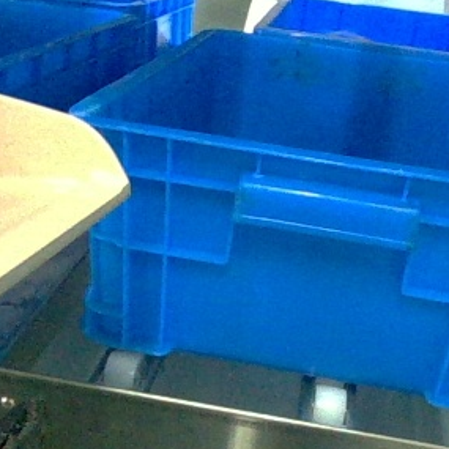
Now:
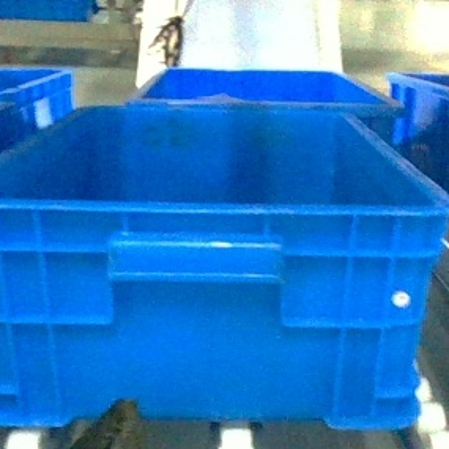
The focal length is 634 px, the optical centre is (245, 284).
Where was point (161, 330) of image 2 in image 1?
[275, 278]
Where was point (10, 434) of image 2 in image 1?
[110, 354]
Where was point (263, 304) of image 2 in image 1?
[385, 269]
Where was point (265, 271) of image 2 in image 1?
[396, 236]
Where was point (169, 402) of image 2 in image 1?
[269, 350]
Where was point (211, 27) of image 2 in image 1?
out of view
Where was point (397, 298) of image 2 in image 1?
out of view
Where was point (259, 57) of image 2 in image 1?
out of view
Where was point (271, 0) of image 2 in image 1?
out of view
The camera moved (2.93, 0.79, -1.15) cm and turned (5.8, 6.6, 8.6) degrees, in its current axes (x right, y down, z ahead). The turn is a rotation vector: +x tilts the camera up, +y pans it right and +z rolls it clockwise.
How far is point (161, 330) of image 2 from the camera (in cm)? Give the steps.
Same point in image 1: (275, 278)
Lens distortion: small
Corrected for the turn = (275, 278) rotated by (-5.8, -6.6, -8.6) degrees = (206, 343)
Parallax in x = 206 - 161 = 45 px
Pixels from centre = 206 - 245 = -39 px
Depth = (focal length * move right - pixels from centre * move ahead) / parallax = (634 * 2.93 - (-39) * (-1.15)) / 45 = (1857.62 - 44.85) / 45 = 1812.77 / 45 = 40.3 cm
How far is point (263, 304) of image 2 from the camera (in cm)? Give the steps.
Same point in image 1: (385, 269)
Lens distortion: small
Corrected for the turn = (385, 269) rotated by (-5.8, -6.6, -8.6) degrees = (311, 318)
Parallax in x = 311 - 263 = 48 px
Pixels from centre = 311 - 245 = 66 px
Depth = (focal length * move right - pixels from centre * move ahead) / parallax = (634 * 2.93 - 66 * (-1.15)) / 48 = (1857.62 - (-75.9)) / 48 = 1933.52 / 48 = 40.3 cm
